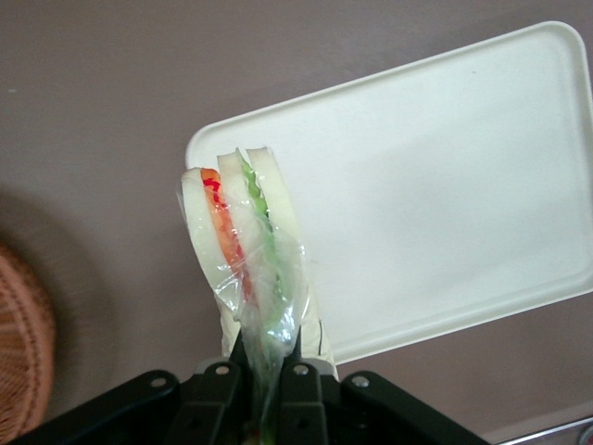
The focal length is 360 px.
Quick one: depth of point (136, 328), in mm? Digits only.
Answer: 371
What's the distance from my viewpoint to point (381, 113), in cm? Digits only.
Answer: 33.7
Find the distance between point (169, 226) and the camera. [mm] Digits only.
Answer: 355
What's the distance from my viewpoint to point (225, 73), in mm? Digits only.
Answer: 332
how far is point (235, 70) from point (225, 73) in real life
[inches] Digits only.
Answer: 0.4
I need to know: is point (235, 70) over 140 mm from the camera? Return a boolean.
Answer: true
